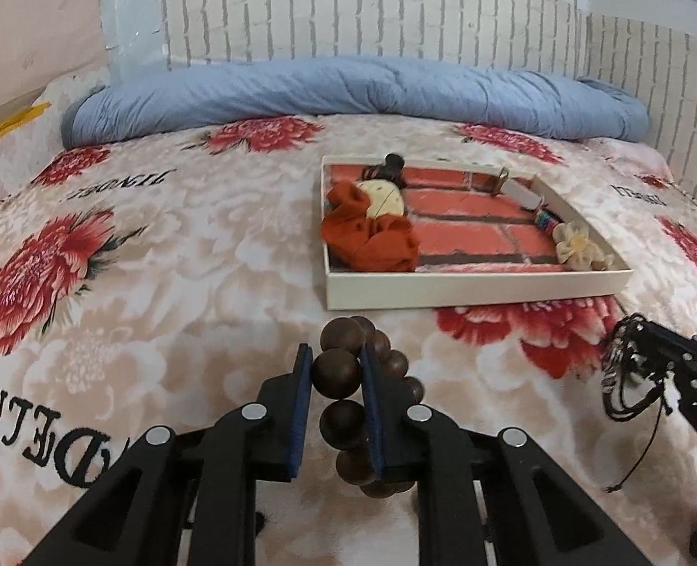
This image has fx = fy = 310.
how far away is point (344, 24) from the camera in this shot It's about 0.854m away.
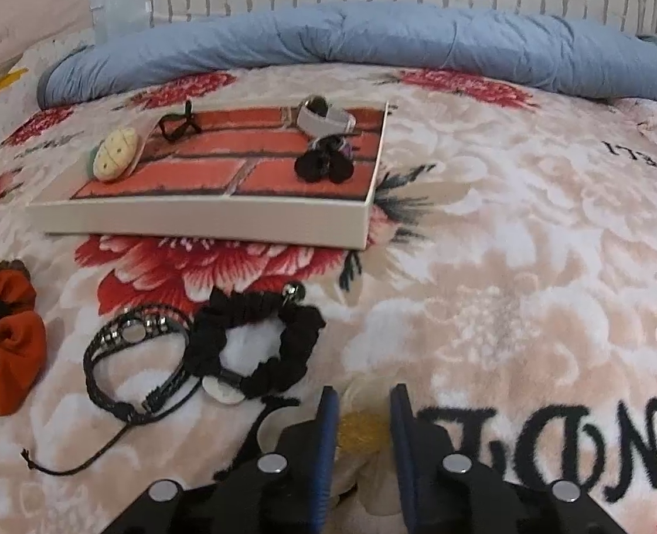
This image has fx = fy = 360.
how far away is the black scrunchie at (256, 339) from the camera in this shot It's about 0.183m away.
